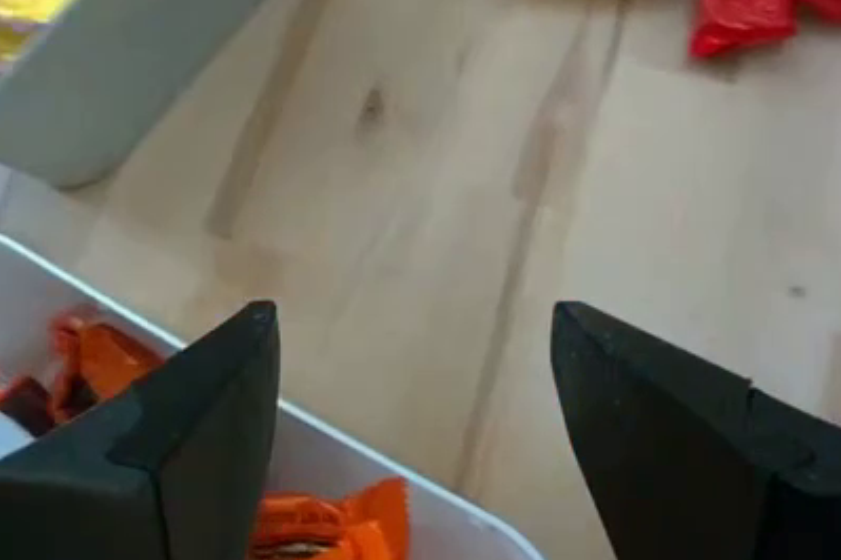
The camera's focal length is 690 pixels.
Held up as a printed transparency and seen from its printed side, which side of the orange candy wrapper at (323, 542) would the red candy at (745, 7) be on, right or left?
right

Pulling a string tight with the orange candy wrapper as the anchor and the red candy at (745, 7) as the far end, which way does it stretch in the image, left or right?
right

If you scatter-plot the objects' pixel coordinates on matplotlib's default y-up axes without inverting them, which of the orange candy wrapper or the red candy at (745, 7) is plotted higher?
the orange candy wrapper

